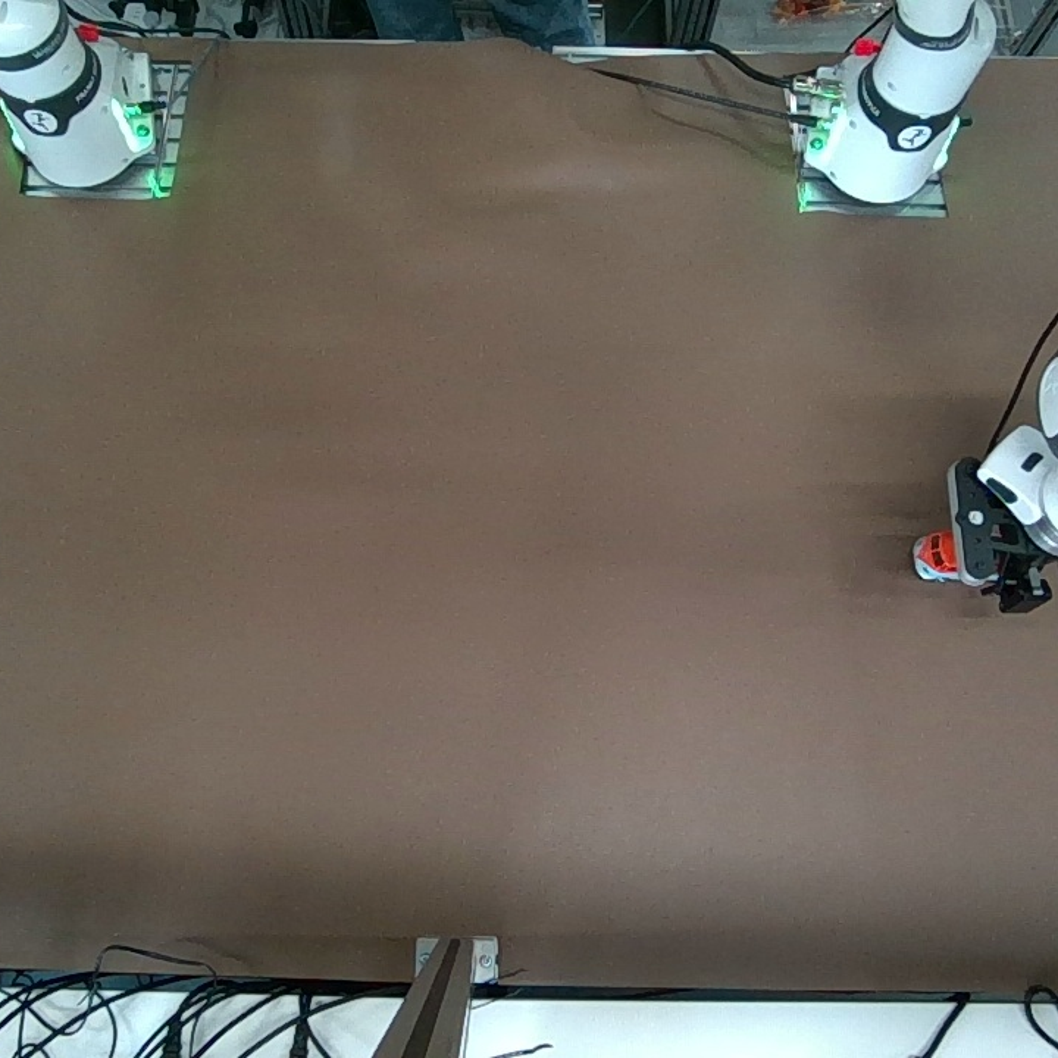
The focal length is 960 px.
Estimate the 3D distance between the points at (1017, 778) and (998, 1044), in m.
0.26
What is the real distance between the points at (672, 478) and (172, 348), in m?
0.63
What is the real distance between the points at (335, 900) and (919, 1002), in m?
0.59
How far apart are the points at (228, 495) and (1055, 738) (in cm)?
95.2
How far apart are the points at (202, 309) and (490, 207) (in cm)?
38.5
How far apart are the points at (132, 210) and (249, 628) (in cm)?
58.2
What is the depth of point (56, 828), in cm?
99.6
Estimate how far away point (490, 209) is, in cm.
122.1
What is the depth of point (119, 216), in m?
1.24
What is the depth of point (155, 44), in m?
1.32
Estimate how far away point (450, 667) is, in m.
1.05
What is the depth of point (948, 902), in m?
0.98
